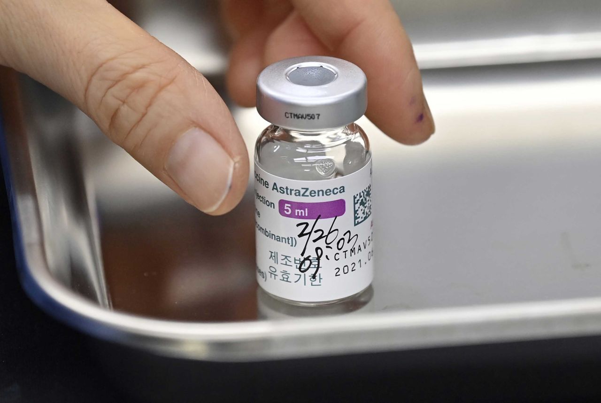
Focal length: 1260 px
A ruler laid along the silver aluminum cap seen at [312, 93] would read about 2.0 centimetres.
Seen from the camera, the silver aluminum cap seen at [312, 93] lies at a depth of 23.0 centimetres.
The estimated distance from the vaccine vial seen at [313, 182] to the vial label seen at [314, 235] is 1.1 centimetres.
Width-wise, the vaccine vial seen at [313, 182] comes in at 2.2 centimetres.
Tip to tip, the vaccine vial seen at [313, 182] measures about 4.7 centimetres.
